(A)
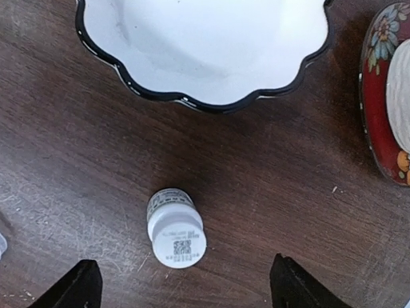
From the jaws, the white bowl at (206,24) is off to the right as seen in the photo.
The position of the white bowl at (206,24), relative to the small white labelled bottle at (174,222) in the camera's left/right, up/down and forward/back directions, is 1.8 cm to the right, 10.4 cm up and 3.1 cm forward.
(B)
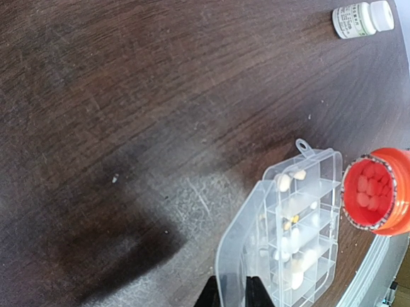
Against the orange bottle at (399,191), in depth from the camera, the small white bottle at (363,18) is farther.
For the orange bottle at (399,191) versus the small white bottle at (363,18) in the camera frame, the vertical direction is down.
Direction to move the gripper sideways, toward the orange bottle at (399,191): right.
